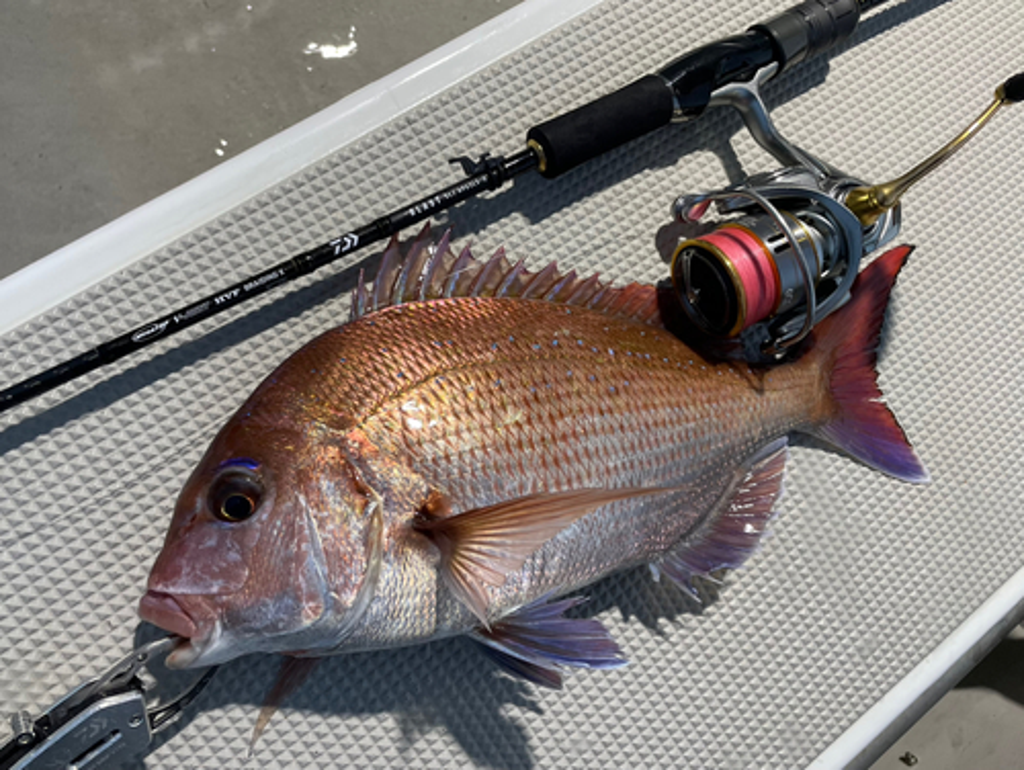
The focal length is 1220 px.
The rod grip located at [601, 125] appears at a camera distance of five hundred fifty-two millimetres.
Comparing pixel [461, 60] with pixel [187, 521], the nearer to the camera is pixel [187, 521].
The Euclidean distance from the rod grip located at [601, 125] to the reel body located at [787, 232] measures one hundred two millimetres.
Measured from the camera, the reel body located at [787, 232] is five hundred nine millimetres away.
